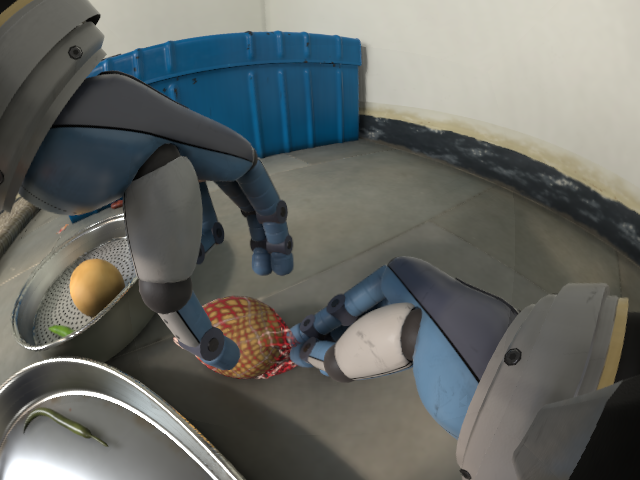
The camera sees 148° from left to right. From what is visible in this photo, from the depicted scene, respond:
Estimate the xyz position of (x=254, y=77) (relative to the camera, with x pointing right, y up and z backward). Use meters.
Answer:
(-0.155, 0.384, -0.486)

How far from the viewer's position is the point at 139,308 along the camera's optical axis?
0.17m

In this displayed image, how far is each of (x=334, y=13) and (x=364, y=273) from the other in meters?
0.91

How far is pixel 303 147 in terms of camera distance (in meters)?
0.66

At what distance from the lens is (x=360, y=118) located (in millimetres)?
730

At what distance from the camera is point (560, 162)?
0.30 meters

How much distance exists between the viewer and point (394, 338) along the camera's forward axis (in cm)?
7.3

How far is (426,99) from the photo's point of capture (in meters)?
0.52

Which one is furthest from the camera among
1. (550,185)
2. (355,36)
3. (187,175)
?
(355,36)

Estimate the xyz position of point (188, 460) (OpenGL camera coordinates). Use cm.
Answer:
(-7.8, -13.1, -9.1)

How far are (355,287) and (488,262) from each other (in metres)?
0.20

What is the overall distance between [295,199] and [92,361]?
1.096 ft

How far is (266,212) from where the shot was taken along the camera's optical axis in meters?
0.12

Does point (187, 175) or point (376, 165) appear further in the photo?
point (376, 165)

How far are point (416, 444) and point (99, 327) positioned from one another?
0.779ft

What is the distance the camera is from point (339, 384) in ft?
0.47

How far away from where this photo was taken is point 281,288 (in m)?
0.22

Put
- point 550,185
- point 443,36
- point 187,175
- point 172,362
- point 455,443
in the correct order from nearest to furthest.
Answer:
1. point 187,175
2. point 455,443
3. point 172,362
4. point 550,185
5. point 443,36

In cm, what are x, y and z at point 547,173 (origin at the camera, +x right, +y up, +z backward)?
(44.1, 12.9, -32.5)

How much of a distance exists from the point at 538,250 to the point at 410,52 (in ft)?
1.84

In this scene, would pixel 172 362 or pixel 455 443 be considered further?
pixel 172 362

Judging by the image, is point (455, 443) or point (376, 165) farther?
point (376, 165)

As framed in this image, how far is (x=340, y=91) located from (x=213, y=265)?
2.002 feet
